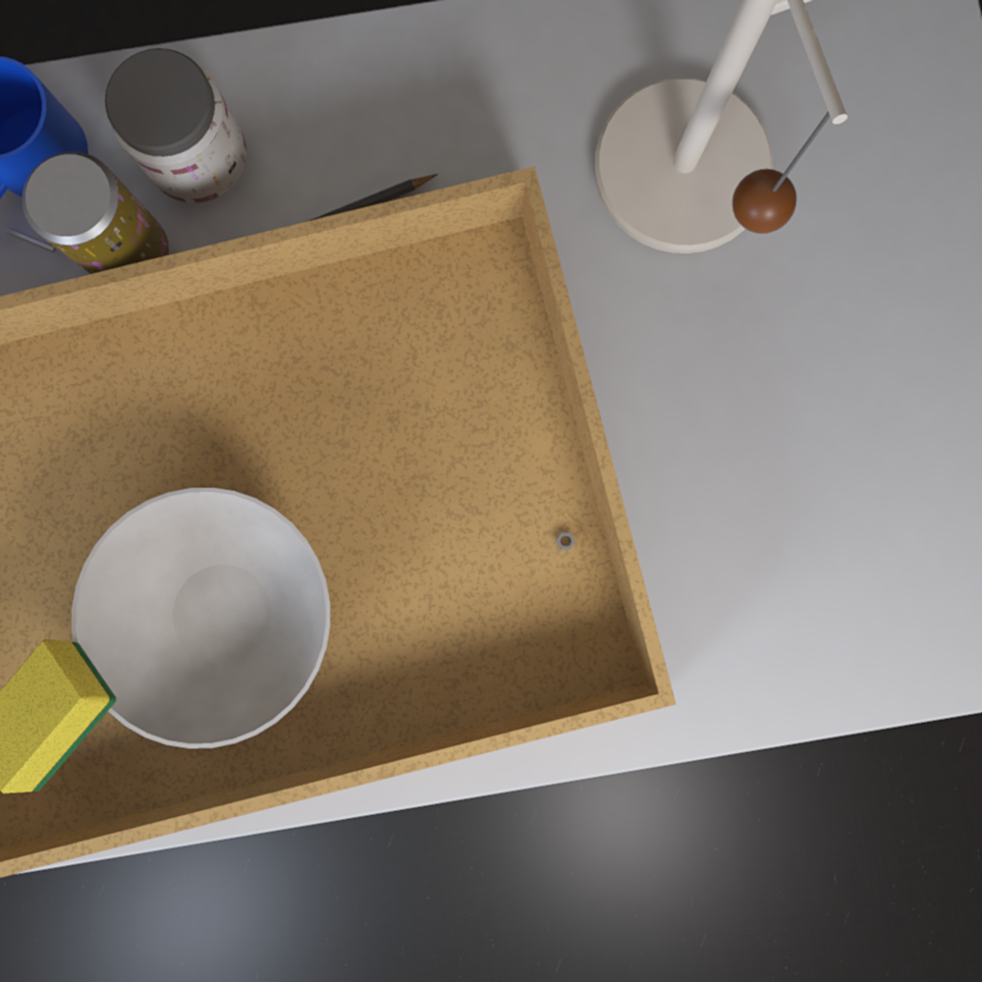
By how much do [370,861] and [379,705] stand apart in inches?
26.30

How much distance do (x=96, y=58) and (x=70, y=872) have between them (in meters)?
1.033

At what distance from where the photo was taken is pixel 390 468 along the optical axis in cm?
81.7

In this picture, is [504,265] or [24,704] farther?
[504,265]

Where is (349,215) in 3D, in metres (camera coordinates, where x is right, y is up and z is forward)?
(-0.103, 0.200, 0.760)

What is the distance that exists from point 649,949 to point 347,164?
3.489ft

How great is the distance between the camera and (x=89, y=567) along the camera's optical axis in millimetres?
751

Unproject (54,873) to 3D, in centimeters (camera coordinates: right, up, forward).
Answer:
(-57.6, -50.5, 137.9)

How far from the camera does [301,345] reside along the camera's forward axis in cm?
82.5

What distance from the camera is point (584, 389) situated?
2.459ft

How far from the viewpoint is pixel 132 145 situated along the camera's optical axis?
29.24 inches

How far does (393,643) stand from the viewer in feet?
2.642

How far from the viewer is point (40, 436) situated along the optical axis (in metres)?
0.819

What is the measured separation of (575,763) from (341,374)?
1.156ft

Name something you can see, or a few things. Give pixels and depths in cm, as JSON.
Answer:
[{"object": "sponge", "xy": [48, 713], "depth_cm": 69.9}, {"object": "jar", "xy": [175, 125], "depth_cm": 73.9}]

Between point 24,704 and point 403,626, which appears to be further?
point 403,626

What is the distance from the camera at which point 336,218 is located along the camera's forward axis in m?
0.760

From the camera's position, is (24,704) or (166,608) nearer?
(24,704)
